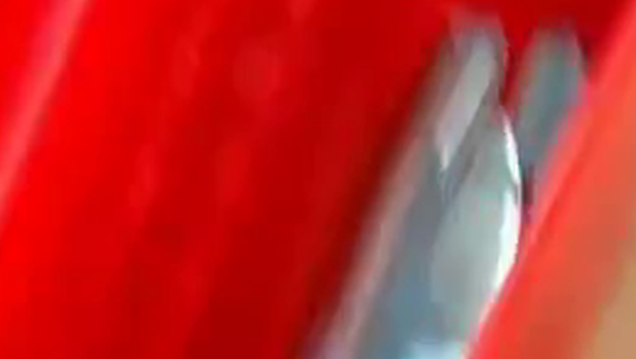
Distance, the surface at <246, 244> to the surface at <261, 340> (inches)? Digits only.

1.1

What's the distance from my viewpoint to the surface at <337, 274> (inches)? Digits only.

8.6

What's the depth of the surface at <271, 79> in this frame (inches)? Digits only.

9.2

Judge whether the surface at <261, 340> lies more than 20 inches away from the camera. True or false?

false

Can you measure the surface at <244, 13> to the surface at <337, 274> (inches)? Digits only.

3.0

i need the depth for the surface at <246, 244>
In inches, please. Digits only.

9.1

